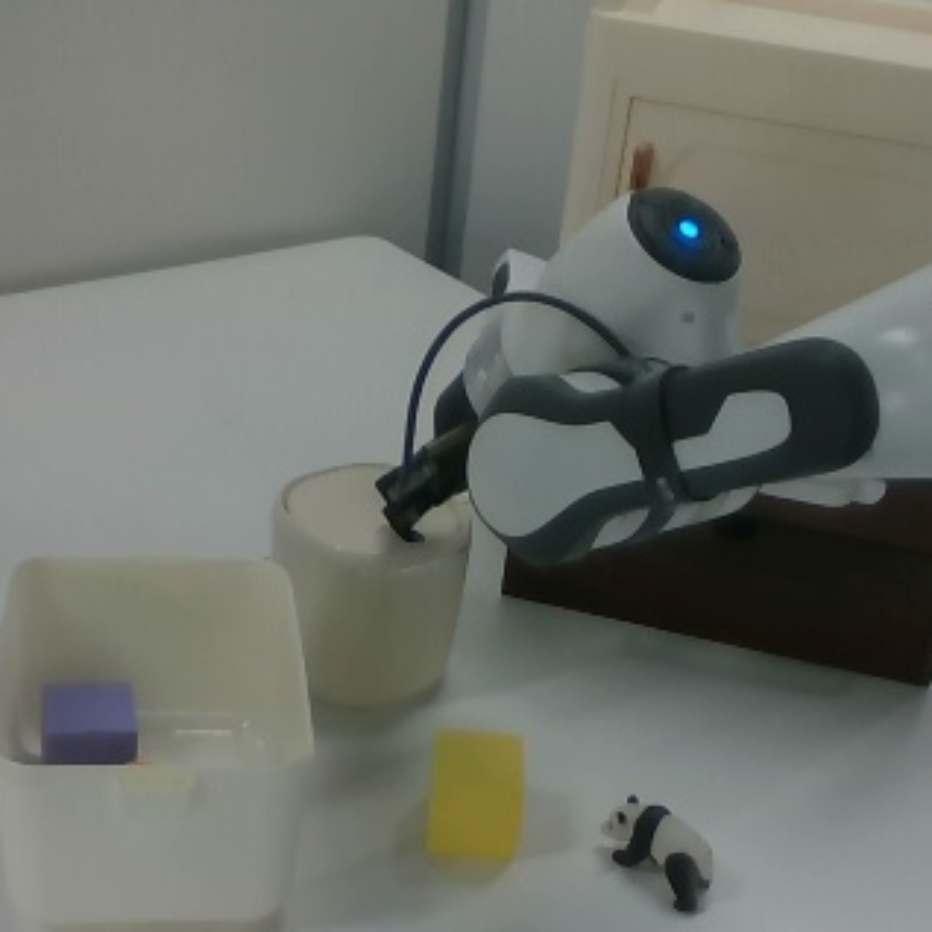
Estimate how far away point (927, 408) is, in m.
0.78
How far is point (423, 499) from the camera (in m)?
1.21
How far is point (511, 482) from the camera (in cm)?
92.3
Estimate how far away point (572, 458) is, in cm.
89.8
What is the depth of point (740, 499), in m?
0.99
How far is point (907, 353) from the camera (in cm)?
77.9
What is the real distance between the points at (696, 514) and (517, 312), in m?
0.17
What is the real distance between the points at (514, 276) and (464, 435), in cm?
10.0
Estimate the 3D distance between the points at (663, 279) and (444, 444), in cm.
22.2
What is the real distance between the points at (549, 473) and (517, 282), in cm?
22.4
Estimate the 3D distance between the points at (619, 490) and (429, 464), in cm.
27.7
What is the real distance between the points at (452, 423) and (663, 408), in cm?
27.4
